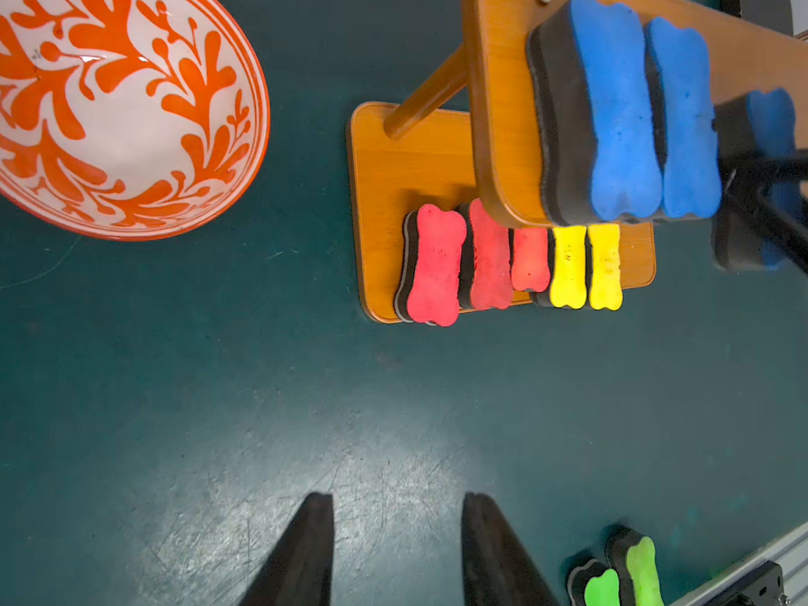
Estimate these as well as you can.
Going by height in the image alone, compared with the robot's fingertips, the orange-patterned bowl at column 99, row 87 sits higher.
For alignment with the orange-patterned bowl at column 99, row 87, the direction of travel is left.
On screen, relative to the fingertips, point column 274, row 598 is lower.
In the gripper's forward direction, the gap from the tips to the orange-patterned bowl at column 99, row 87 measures 0.154 m.
